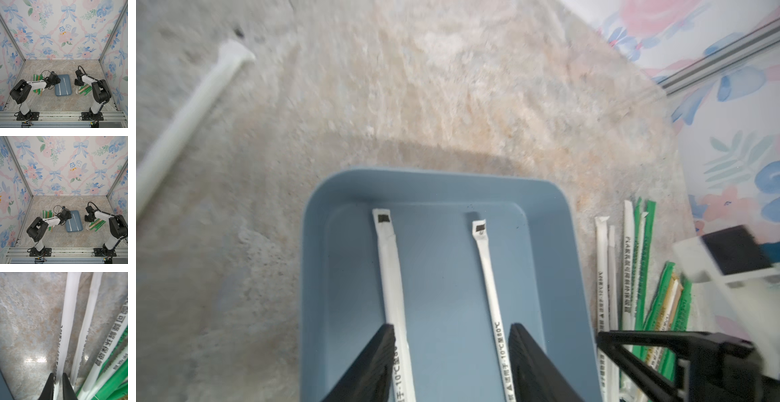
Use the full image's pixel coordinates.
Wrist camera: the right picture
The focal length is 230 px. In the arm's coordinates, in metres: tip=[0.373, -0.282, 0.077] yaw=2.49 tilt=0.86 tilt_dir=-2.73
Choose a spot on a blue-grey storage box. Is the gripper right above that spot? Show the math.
Blue-grey storage box: at (439, 271)
Where the gripper would land: (412, 311)
Error right in the image ~ 0.017 m
Error up in the image ~ 0.022 m
Image right, in the arm's axes = (cos(yaw), sin(yaw)) = (cos(2.49), sin(2.49)) = (-0.795, 0.606)
Image up, in the arm's axes = (-sin(yaw), cos(yaw)) = (-0.606, -0.795)
Move = error right * image right + error up * image up = 0.017 * (-0.795, 0.606) + 0.022 * (-0.606, -0.795) = (-0.027, -0.007) m
New position = tip + move = (0.373, -0.282) + (-0.027, -0.007) = (0.346, -0.289) m
Distance to move = sqrt((-0.027)**2 + (-0.007)**2) = 0.028 m
Lined up (within 0.02 m)? 0.028 >= 0.02, so no
